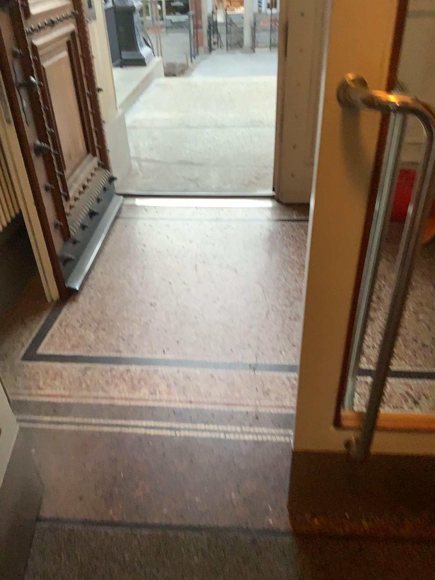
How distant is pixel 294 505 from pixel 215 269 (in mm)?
1399

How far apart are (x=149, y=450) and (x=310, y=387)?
74 cm

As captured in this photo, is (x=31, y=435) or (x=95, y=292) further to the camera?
(x=95, y=292)

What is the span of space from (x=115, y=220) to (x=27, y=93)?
1.20 meters

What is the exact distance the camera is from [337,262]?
99 cm

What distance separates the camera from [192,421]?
1.80 m

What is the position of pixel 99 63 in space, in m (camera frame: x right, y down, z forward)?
(-0.84, -1.58, 3.45)

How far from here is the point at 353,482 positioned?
1477mm

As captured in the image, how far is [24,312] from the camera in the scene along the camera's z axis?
2367 millimetres

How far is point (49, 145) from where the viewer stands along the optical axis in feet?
7.36

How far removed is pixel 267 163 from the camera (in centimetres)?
395

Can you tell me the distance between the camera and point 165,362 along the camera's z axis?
2.06m

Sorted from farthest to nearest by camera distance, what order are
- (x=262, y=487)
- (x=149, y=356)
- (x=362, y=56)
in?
(x=149, y=356), (x=262, y=487), (x=362, y=56)

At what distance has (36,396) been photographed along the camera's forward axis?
1910 mm

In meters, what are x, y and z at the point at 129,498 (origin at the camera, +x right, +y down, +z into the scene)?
(-0.28, 0.69, 1.54)

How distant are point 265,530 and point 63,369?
1.06 metres

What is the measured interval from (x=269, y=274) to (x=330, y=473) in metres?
1.28

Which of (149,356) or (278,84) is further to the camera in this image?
(278,84)

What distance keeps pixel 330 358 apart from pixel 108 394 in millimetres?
1074

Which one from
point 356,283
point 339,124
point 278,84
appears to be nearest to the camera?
point 339,124

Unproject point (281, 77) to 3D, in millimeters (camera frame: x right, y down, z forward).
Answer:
(413, -1327, 3094)

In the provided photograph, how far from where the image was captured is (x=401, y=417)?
129cm

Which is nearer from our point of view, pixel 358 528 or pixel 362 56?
pixel 362 56
